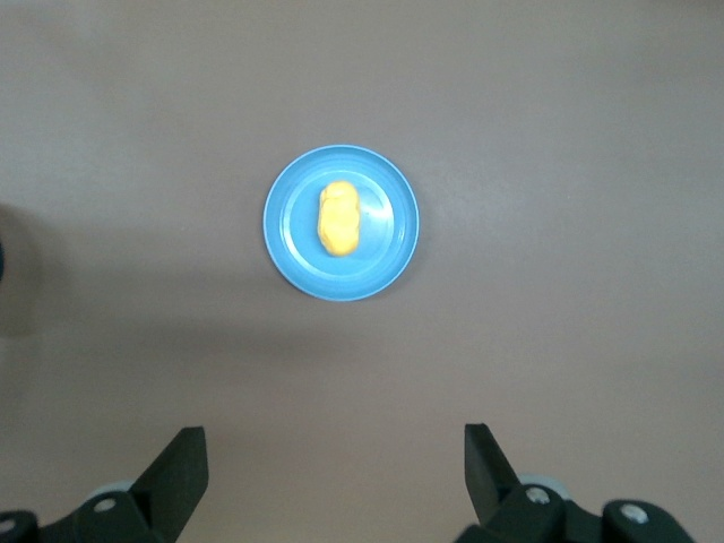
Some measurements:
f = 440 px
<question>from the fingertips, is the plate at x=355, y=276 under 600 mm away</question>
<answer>Yes</answer>
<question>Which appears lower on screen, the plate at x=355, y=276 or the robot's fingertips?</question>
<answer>The robot's fingertips</answer>
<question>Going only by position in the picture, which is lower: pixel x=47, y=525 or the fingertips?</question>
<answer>Pixel x=47, y=525</answer>
